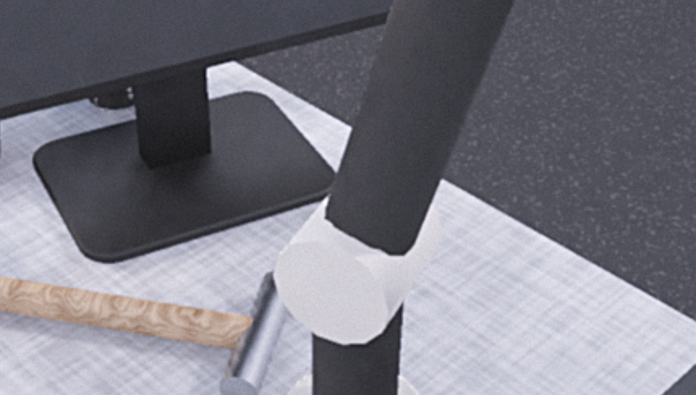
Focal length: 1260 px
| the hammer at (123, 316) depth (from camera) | 874 millimetres |
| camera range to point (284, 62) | 2960 millimetres |
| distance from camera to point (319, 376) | 750 millimetres |
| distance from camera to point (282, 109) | 1124 millimetres |
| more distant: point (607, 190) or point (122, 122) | point (607, 190) |
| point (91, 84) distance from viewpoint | 946 millimetres |
